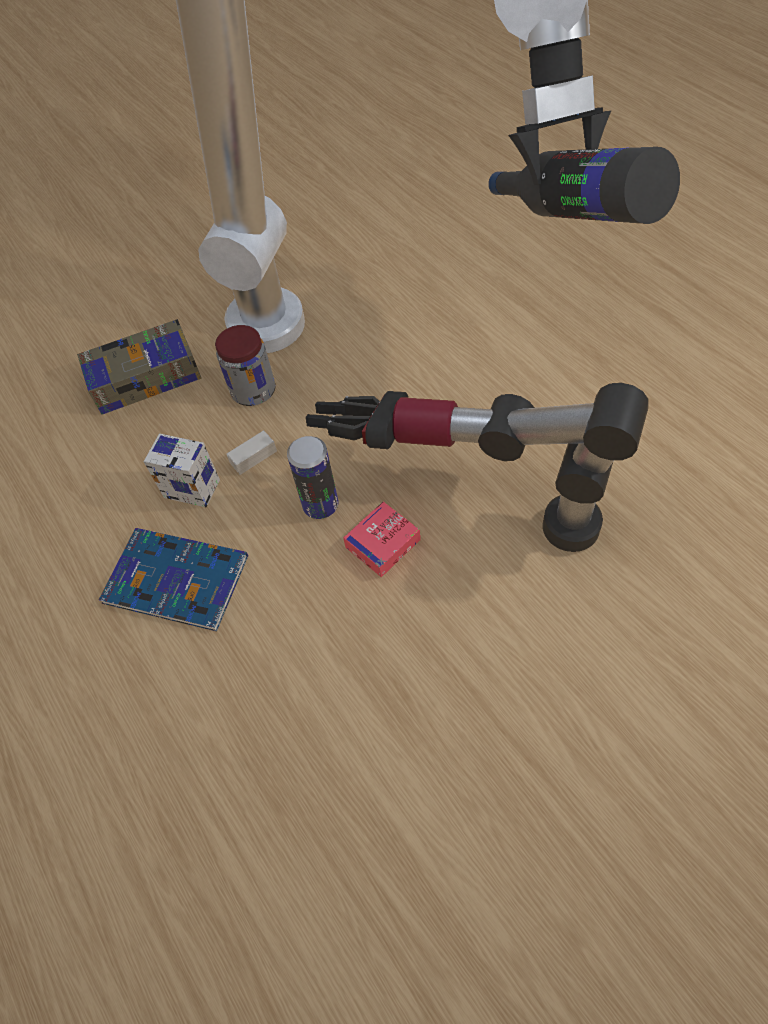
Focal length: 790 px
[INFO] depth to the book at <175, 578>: 42.6 inches
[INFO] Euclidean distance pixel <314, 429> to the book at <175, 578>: 12.4 inches
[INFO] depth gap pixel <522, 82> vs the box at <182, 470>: 23.8 inches
